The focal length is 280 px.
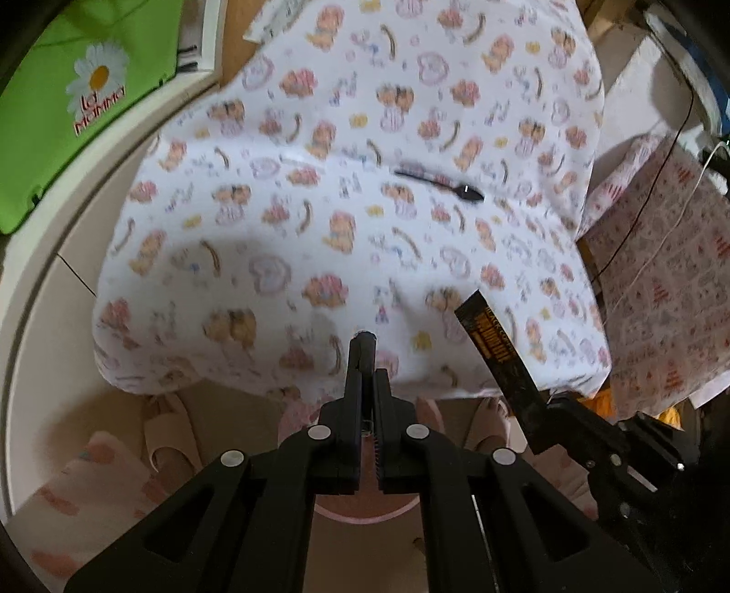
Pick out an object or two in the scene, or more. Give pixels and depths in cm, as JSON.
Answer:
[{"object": "sachet", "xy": [493, 347], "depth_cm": 14.1}, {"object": "pink bin", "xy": [365, 513], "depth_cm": 30.8}, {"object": "bear-print tablecloth", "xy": [320, 228], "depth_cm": 23.1}, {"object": "black spoon", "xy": [440, 183], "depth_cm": 31.0}, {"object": "small white stick", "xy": [297, 160], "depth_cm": 26.4}]

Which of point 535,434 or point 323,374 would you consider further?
point 323,374

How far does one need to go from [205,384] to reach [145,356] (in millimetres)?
339

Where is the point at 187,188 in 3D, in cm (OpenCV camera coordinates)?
(-16.9, -11.1, 21.5)

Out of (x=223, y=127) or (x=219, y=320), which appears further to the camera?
(x=223, y=127)

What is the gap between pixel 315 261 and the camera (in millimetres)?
215

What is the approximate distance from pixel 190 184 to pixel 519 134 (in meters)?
0.365

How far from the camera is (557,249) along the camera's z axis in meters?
0.339

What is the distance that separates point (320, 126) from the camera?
24.5 centimetres

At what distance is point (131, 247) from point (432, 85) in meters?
0.317

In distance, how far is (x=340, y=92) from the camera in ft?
0.710

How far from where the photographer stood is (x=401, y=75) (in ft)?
0.667

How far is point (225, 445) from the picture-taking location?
1.545 feet

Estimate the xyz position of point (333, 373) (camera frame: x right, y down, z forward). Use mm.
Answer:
(-21, 48, 191)

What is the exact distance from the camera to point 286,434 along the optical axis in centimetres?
34.1

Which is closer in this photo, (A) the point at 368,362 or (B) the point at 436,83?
(A) the point at 368,362

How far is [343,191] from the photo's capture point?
10.27 inches

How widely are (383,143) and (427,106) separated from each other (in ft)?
0.212
